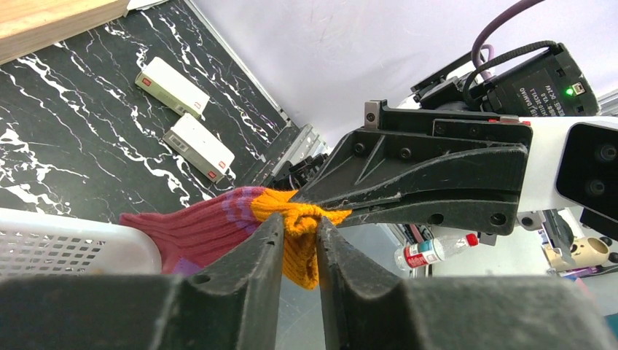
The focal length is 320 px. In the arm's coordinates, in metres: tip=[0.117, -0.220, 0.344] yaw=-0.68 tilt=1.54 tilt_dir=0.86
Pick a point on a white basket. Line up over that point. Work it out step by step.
White basket: at (52, 244)
Going straight down, the gripper lands at: (71, 324)
Error right in the picture: about -0.058 m
Error up in the picture: about 0.046 m
Picture right, in the arm's axes = (cos(yaw), sin(yaw)) = (cos(-0.68), sin(-0.68)) = (0.778, -0.629)
Picture up, in the arm's axes = (-sin(yaw), cos(yaw)) = (0.629, 0.778)
Move = error right * picture right + error up * picture up = -0.058 * (0.778, -0.629) + 0.046 * (0.629, 0.778) = (-0.016, 0.072) m
Goal = tip + move = (0.117, -0.220) + (-0.016, 0.072) = (0.101, -0.148) m
Length of the move = sqrt((-0.016)^2 + 0.072^2) = 0.074 m
Already lined up (within 0.02 m)? 0.074 >= 0.02, so no
